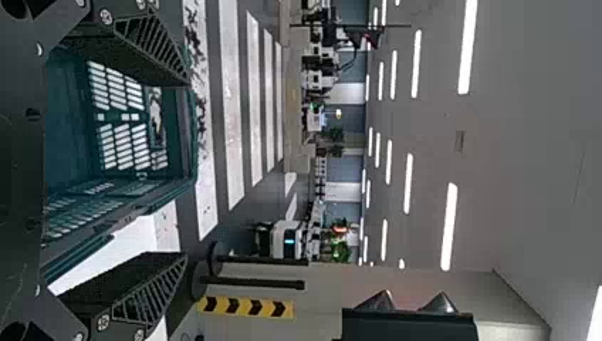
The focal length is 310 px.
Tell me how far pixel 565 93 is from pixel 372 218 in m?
8.814

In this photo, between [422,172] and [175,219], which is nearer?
[175,219]

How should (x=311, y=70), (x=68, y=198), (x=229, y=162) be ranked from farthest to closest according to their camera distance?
(x=311, y=70)
(x=229, y=162)
(x=68, y=198)

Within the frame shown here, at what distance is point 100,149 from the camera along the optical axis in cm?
44.3

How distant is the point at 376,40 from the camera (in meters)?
5.921

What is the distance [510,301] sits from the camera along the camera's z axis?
8.156 feet

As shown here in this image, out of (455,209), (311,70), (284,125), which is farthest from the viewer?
(311,70)

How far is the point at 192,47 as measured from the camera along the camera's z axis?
2334 millimetres

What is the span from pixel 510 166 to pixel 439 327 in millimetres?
1823

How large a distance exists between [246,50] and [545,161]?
10.532 ft

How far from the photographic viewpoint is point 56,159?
38.9cm

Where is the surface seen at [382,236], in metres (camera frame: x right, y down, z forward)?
(2.323, 1.928, 8.781)

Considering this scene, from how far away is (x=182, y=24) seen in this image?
2.171 m

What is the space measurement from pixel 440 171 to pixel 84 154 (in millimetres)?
4714

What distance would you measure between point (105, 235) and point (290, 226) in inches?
163.29

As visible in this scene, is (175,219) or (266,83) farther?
(266,83)

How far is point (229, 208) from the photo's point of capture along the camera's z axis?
10.686ft

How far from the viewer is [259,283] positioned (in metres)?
2.414

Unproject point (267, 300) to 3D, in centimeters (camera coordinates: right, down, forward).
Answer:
(-27.0, 106.2, 247.8)

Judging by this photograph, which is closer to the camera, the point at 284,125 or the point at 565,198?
the point at 565,198

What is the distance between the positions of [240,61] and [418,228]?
13.665ft

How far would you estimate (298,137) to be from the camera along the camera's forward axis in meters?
7.141

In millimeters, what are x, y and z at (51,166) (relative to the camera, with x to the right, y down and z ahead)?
(-313, -3, 383)
